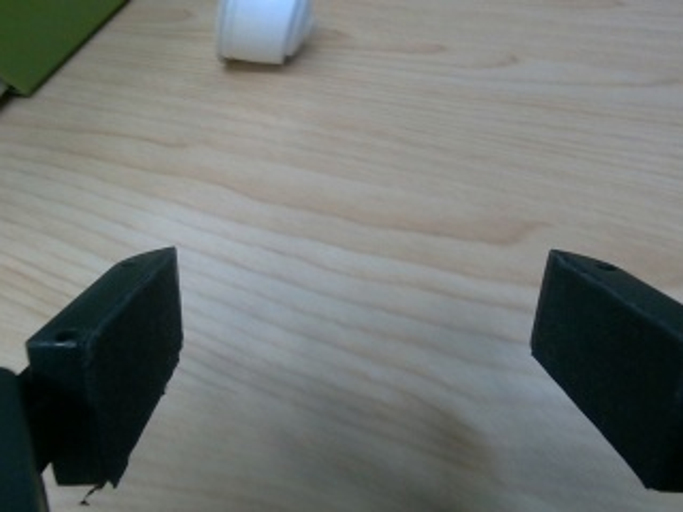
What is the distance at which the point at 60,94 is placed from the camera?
203mm

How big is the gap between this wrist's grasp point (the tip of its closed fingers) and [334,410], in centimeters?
3.7

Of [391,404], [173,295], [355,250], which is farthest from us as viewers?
[355,250]

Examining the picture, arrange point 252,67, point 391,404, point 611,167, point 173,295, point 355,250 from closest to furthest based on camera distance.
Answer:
point 173,295
point 391,404
point 355,250
point 611,167
point 252,67

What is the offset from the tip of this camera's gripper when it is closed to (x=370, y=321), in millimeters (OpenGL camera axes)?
(7, -13, -26)

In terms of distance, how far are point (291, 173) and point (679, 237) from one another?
0.433 feet

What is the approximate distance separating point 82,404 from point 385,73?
0.617 ft

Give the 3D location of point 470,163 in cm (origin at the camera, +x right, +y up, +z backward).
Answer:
(4.8, 3.5, -17.6)

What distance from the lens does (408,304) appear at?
142mm

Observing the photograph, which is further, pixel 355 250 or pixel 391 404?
pixel 355 250

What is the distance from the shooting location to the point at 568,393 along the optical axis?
8.8 centimetres

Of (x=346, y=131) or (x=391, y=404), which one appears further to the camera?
(x=346, y=131)

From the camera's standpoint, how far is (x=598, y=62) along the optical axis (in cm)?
21.2

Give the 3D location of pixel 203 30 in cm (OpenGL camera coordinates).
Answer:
(-7.1, 11.5, -23.3)

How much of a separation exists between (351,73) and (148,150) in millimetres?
95

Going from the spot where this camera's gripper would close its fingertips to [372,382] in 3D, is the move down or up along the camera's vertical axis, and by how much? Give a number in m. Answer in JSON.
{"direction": "down", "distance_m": 0.028}

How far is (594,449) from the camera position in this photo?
0.392ft

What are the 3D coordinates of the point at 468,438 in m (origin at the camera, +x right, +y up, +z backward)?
(0.032, -0.047, -0.120)

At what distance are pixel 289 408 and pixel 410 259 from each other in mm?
61

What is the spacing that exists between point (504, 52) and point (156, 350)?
20.6 centimetres

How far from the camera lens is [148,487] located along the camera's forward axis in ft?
0.369

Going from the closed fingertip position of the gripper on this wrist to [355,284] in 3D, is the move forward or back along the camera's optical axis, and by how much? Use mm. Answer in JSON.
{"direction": "forward", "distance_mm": 33}

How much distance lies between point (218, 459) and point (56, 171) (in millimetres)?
131

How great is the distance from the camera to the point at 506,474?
0.116 meters

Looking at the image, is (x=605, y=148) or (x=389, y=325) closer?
(x=389, y=325)

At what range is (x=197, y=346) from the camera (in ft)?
0.439

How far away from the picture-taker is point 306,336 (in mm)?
136
